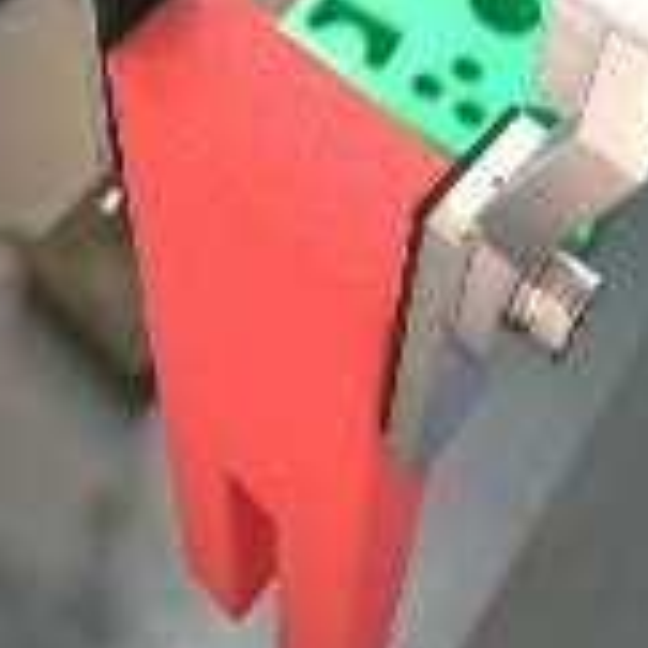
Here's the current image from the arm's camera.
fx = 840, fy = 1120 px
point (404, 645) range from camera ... 444 mm
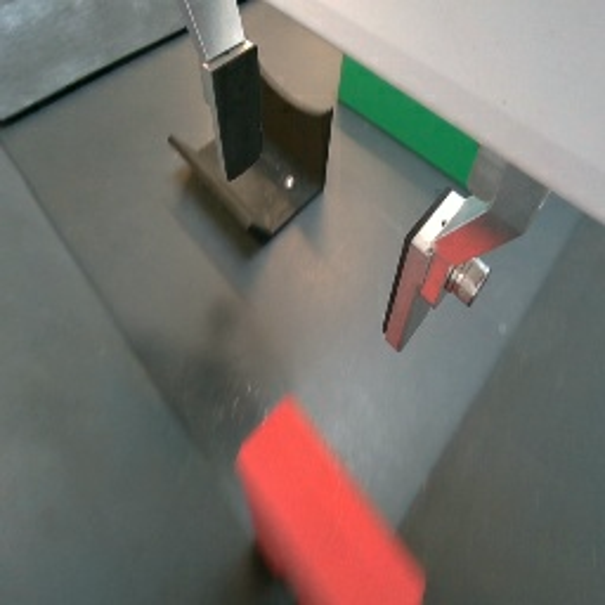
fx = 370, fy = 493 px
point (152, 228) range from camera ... 358 mm
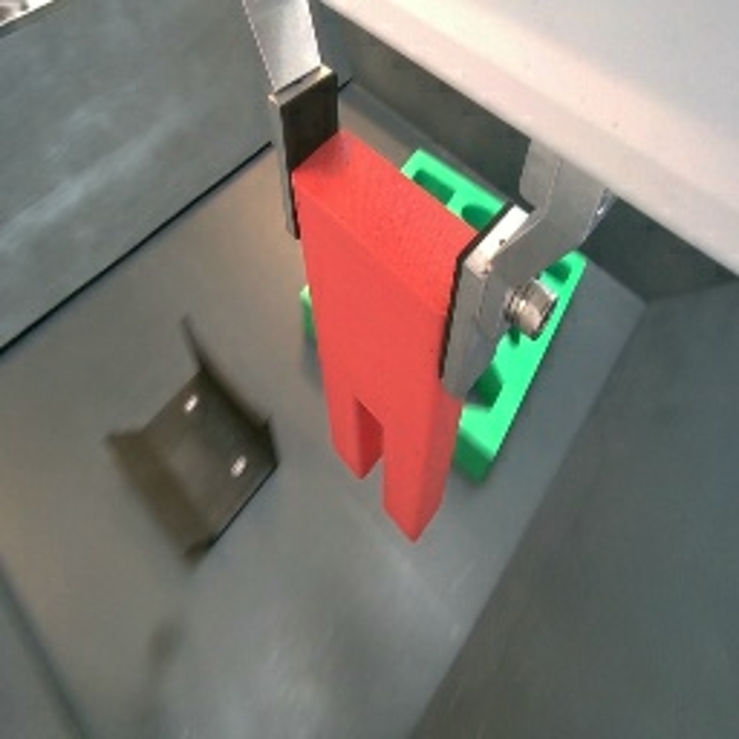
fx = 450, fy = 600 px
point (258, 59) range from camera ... 620 mm
